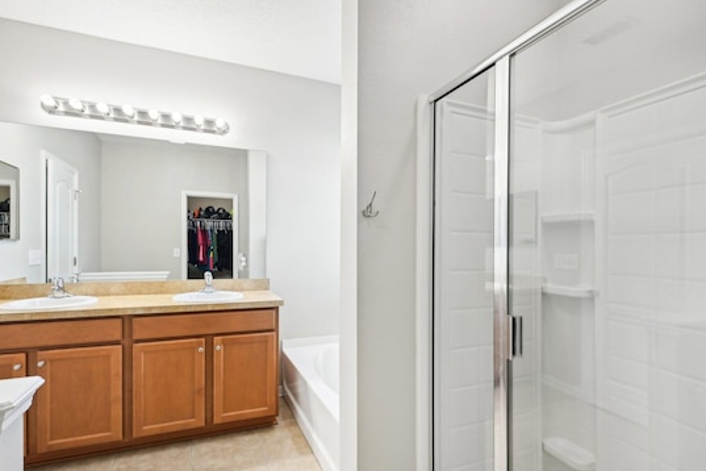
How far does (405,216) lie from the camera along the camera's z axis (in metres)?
1.45

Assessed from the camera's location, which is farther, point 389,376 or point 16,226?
point 16,226

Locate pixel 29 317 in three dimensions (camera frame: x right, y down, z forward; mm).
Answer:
(-1728, 441, 1785)

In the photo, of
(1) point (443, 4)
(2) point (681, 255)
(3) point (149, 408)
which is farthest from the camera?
(3) point (149, 408)

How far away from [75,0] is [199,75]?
0.81 metres

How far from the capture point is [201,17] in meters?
2.27

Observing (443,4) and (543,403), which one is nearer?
(543,403)

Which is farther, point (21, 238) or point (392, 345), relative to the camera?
point (21, 238)

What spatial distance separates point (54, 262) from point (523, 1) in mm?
3145

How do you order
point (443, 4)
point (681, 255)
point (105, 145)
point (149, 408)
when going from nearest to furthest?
point (681, 255) → point (443, 4) → point (149, 408) → point (105, 145)

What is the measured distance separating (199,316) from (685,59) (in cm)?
250

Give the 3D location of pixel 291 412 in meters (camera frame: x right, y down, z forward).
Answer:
(-0.47, 1.34, 2.60)

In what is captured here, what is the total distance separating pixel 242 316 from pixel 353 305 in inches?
46.5

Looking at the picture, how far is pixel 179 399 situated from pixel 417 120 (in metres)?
2.07

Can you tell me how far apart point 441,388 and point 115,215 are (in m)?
2.43

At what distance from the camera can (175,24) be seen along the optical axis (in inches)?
91.6

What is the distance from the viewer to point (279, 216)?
2.98 metres

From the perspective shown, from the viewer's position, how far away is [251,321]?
2.29m

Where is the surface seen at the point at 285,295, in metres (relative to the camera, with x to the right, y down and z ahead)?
(-0.57, 0.51, 2.96)

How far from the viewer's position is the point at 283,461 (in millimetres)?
1981

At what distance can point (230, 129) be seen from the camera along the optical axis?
9.32 ft

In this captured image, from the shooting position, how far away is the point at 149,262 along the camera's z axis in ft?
8.30

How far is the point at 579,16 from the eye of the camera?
1.05 metres
